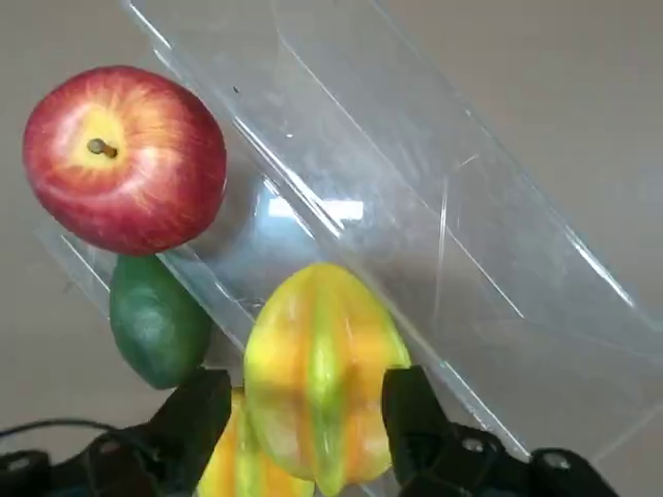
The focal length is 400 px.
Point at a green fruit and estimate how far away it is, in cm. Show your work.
Location: (162, 328)
Edges: (118, 347), (184, 289)
Size in pixels = √((184 − 118)² + (347 − 289)²) = 88 px
True size ≈ 5.2 cm
Distance from the camera = focal length × true size / size in pixels = 400 × 5.2 / 88 = 23.6 cm
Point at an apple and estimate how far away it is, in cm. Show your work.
Location: (125, 147)
Edges: (96, 246), (153, 74)
Size in pixels = √((153 − 96)² + (246 − 74)²) = 181 px
True size ≈ 7.3 cm
Distance from the camera = focal length × true size / size in pixels = 400 × 7.3 / 181 = 16.1 cm
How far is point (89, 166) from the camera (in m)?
0.15
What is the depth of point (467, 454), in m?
0.09
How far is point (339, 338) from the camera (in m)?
0.16
